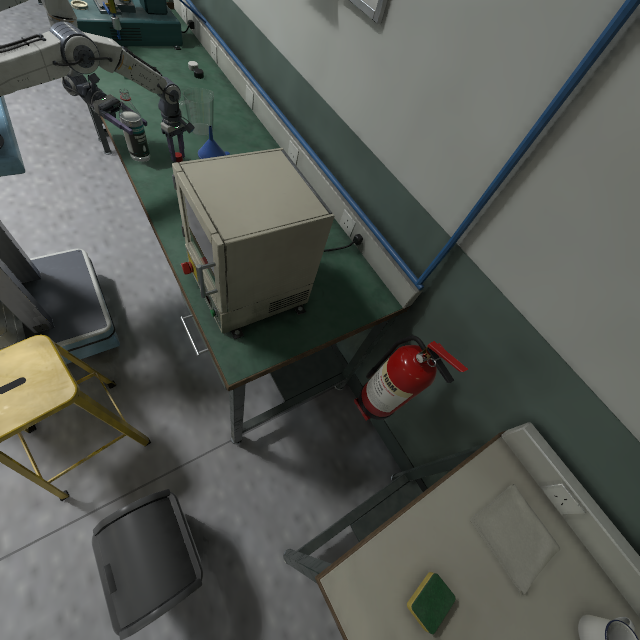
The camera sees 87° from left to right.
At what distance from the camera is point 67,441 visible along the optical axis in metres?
1.51

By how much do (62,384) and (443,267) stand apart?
48.64 inches

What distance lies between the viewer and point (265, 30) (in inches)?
56.92

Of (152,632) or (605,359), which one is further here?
(152,632)

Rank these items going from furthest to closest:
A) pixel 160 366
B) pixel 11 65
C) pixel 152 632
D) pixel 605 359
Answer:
1. pixel 160 366
2. pixel 152 632
3. pixel 11 65
4. pixel 605 359

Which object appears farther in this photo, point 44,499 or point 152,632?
point 44,499

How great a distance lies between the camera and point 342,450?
1745 mm

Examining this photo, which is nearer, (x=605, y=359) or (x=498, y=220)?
(x=605, y=359)

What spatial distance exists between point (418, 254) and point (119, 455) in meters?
1.55

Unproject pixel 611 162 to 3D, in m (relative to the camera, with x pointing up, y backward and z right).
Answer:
(0.299, -0.639, 0.553)

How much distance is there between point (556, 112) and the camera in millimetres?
684

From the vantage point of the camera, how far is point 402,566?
2.620 feet

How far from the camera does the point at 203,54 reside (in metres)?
1.87

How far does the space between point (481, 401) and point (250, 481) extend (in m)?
1.09

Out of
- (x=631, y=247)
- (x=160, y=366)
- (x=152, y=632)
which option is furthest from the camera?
(x=160, y=366)

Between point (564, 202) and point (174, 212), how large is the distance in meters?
1.18

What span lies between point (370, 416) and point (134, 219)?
2012mm

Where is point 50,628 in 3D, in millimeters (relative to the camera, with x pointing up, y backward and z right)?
(-1106, -1207, -966)

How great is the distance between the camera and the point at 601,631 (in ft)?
2.48

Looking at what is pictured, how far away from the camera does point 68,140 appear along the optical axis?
2.50 m

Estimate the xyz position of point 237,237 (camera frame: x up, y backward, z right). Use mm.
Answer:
(177, -724, -177)

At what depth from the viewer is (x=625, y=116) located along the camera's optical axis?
1.972 feet

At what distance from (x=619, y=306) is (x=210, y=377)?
1667 millimetres
